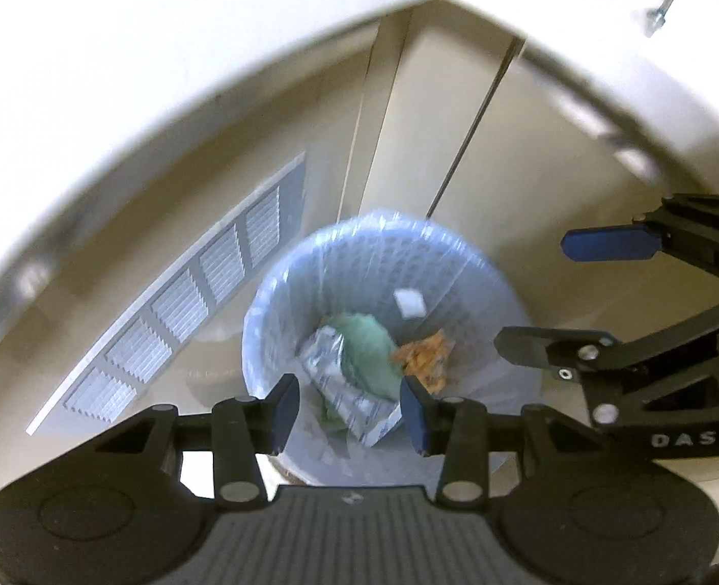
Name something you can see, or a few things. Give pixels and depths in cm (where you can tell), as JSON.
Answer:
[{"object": "round white mesh trash bin", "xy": [484, 294]}, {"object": "grey vent grille", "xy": [184, 299], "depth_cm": 21.0}, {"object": "green wrapper", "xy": [369, 355], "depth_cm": 41.2}, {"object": "orange wrapper", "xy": [428, 361], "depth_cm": 40.3}, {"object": "small white scrap", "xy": [409, 303], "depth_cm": 41.8}, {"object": "silver printed wrapper", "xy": [347, 401], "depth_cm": 40.8}]

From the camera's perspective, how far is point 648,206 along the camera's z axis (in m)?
0.194

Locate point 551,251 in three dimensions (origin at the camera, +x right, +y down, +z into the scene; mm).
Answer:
(159, -34, 285)

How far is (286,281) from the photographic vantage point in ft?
1.000

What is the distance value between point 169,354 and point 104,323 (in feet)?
0.275

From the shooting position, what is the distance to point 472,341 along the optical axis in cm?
37.4

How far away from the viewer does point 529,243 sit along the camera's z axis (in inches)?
11.66

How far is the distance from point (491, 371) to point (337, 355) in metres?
0.161

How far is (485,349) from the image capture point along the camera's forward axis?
35.7 cm

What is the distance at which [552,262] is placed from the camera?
29.3 cm

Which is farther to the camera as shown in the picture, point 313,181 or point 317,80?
point 313,181

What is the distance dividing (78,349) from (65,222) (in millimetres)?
75

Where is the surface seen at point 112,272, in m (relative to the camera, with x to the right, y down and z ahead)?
(-0.107, -0.009, 0.140)

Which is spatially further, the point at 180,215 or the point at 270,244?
the point at 270,244

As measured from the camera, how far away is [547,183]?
0.243m

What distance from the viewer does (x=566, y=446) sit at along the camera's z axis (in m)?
0.077

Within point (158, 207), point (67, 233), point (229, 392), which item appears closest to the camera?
point (67, 233)

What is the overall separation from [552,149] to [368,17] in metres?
0.152
